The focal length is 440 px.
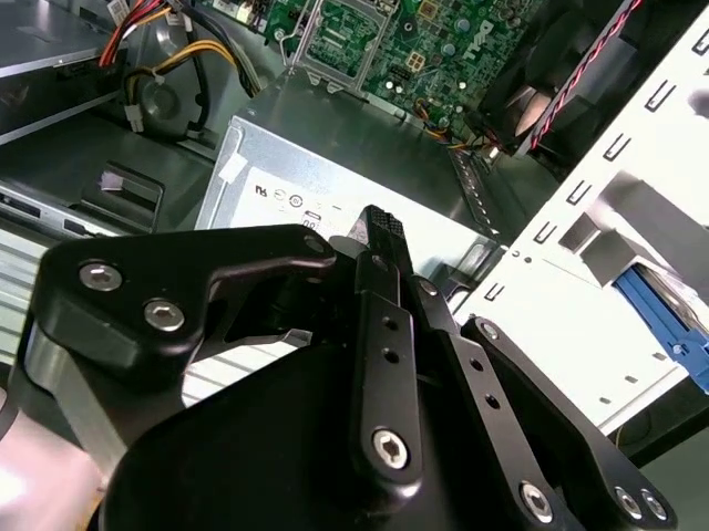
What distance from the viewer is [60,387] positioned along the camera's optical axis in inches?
2.86

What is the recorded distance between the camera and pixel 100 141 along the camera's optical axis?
0.309 m

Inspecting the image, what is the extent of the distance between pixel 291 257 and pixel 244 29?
263 mm

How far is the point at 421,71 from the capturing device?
30.2cm

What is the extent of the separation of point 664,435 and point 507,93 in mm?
2062

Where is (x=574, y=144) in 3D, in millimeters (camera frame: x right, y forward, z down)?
(95, 186, -51)

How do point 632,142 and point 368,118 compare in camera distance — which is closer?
point 632,142

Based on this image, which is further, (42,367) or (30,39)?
(30,39)

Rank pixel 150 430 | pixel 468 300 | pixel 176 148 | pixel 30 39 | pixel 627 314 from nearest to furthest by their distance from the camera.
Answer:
pixel 150 430 → pixel 468 300 → pixel 30 39 → pixel 176 148 → pixel 627 314

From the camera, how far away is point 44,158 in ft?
0.867

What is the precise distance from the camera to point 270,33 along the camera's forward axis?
296 millimetres

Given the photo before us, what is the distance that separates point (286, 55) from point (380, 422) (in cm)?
30.3

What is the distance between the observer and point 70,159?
27.6 cm

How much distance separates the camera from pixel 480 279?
0.707 feet

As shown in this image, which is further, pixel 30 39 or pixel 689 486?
pixel 689 486

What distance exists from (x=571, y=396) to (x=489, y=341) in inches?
18.13

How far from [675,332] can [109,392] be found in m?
0.345

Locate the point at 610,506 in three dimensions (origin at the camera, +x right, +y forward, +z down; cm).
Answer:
(4.6, 7.7, 4.3)

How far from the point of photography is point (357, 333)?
0.087 meters

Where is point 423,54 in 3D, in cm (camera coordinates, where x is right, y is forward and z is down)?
(4.8, 29.7, -14.2)

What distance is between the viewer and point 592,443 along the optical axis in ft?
0.295

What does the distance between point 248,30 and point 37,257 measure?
0.199 metres

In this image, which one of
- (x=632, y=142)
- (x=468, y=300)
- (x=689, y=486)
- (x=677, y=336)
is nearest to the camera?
(x=632, y=142)
